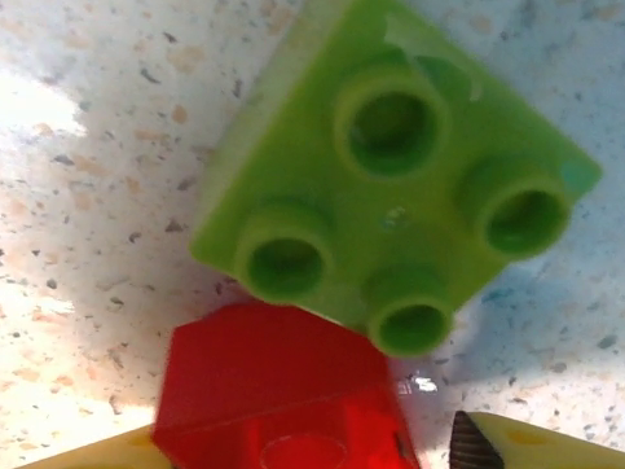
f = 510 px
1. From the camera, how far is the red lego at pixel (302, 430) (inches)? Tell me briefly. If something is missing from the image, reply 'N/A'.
From the viewpoint of this photo, the red lego at pixel (302, 430) is 2.7 inches away.
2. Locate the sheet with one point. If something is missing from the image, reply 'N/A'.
N/A
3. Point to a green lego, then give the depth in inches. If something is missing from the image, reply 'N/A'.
(391, 210), 2.0 inches
